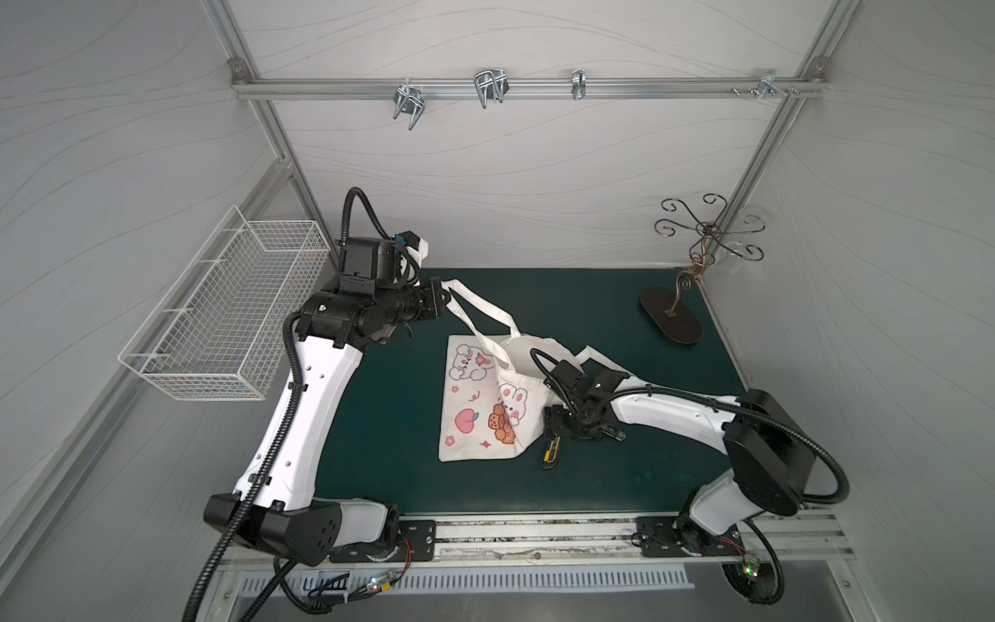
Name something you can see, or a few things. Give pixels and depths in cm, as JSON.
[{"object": "copper jewelry stand black base", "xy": [659, 305], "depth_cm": 111.1}]
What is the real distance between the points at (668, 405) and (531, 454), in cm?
40.4
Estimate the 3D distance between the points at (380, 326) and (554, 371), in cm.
34.4
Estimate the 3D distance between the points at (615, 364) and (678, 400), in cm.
47.8
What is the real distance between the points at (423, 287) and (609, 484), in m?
0.59
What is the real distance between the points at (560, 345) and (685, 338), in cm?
38.3
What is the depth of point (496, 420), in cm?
90.6
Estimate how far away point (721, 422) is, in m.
0.48
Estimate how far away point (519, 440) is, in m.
0.84
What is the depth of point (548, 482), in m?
0.83
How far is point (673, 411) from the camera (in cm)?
53.7
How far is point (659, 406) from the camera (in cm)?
55.2
